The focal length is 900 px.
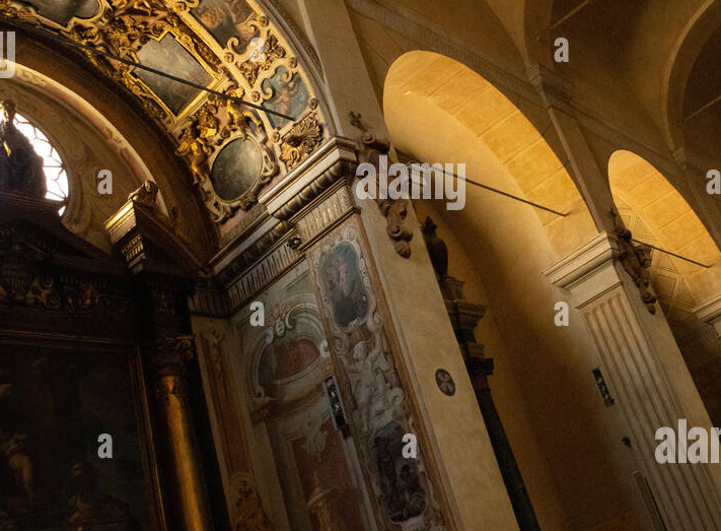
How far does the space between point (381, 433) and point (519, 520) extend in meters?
3.19

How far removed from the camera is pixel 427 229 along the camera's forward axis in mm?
8938

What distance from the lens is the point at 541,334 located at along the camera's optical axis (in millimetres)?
10359

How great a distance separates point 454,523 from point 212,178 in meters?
3.95

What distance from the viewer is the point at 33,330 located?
271 inches

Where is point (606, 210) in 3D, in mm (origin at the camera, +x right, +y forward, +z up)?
(2862, 10268, 635)

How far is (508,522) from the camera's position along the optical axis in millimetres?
6210

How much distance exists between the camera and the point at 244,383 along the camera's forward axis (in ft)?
25.7

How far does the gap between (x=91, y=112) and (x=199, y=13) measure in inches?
56.3

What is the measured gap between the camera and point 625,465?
30.4ft

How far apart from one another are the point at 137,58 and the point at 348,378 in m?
3.47

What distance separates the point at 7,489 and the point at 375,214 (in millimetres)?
3154

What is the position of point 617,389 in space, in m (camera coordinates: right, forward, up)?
(2.72, 9.45, -1.31)

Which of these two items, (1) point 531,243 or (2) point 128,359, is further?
(1) point 531,243

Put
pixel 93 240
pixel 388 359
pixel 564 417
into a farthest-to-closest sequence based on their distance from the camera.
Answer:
pixel 564 417, pixel 93 240, pixel 388 359

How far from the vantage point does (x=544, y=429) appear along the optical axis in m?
10.2

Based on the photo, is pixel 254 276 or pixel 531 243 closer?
pixel 254 276

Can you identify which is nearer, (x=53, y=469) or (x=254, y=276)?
(x=53, y=469)

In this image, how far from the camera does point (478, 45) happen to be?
10077 mm

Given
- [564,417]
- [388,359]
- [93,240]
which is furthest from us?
[564,417]

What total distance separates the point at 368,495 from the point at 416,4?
5.38m

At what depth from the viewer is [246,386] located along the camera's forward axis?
7812mm

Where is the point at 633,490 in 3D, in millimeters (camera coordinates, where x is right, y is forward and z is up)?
(2798, 9157, -2304)
